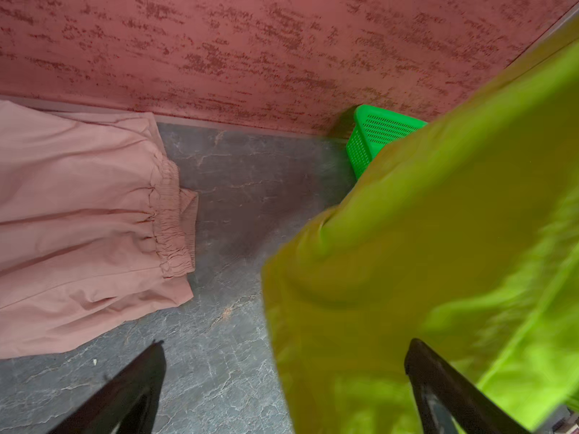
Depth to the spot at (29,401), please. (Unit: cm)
About 24.6 centimeters
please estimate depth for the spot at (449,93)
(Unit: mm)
About 682 millimeters
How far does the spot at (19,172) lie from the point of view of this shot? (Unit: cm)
About 30.1 centimeters
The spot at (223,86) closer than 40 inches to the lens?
Yes
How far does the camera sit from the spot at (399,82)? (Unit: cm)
About 59.2 centimeters
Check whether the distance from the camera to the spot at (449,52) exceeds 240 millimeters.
Yes
